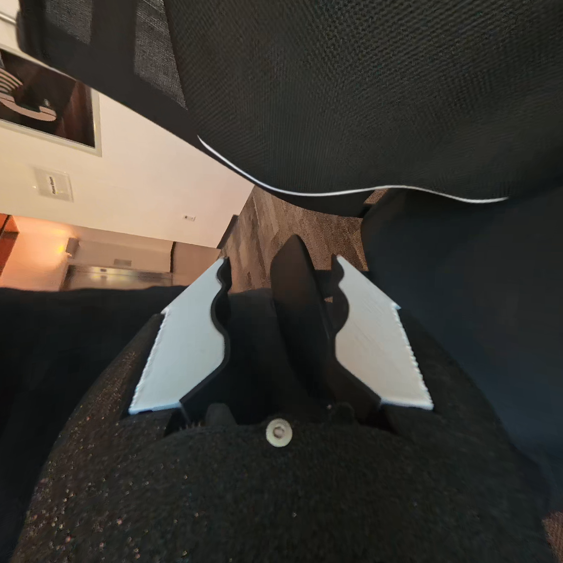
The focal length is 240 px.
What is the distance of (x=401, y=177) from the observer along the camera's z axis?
254mm

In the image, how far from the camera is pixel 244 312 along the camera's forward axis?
1.223ft

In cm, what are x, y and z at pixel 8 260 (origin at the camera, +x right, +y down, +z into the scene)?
(-441.3, -33.5, 382.5)

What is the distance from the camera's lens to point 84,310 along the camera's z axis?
0.867 feet

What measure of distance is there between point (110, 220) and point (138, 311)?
253.9cm

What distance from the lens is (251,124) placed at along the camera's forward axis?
21.2 centimetres

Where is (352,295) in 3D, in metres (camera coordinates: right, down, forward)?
(0.030, 0.006, 0.101)

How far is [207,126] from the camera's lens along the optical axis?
0.228 meters

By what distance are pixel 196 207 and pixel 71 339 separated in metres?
2.285

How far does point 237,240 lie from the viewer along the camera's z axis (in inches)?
97.17

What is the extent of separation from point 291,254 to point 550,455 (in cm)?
39.6

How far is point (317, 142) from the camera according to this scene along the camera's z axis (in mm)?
218

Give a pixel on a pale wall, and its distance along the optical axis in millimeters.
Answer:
(146,182), 1967 millimeters

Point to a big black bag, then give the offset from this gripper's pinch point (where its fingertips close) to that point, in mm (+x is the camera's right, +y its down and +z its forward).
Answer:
(365,91), offset (63, -126, 22)

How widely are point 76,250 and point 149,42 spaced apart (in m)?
5.882

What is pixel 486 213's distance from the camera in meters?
0.324

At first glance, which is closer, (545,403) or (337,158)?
(337,158)

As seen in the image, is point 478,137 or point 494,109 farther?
point 478,137

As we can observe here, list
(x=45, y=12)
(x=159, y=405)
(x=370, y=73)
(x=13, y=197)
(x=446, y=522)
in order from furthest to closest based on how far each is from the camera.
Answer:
1. (x=13, y=197)
2. (x=45, y=12)
3. (x=370, y=73)
4. (x=159, y=405)
5. (x=446, y=522)
